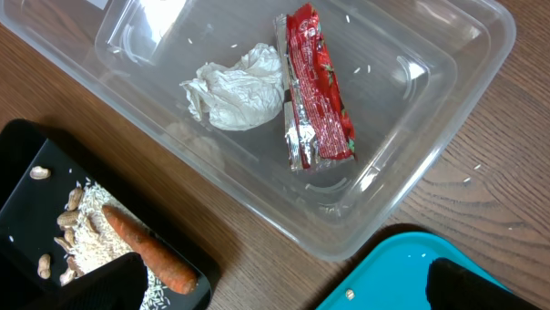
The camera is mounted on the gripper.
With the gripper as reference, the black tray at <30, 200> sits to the left.
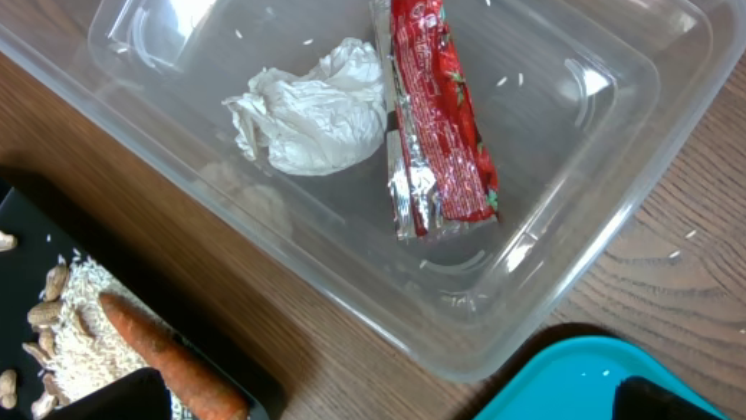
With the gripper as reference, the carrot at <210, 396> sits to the left.
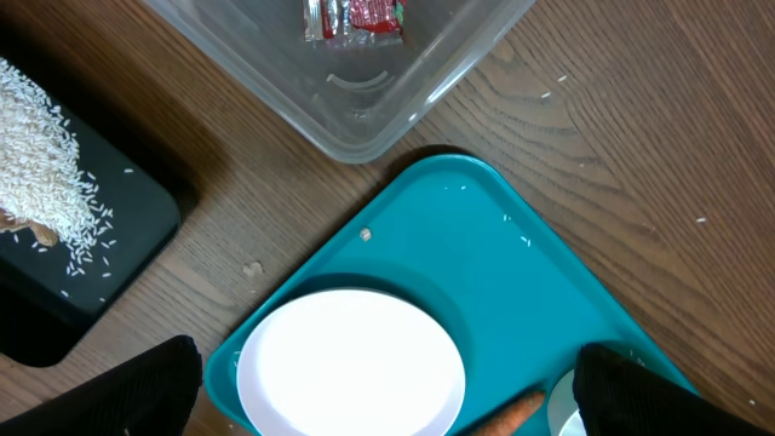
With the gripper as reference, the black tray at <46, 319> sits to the left.
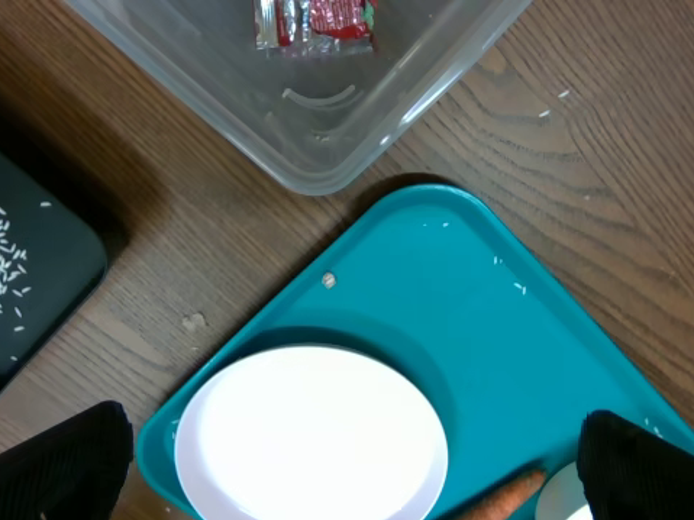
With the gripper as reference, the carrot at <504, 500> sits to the right.
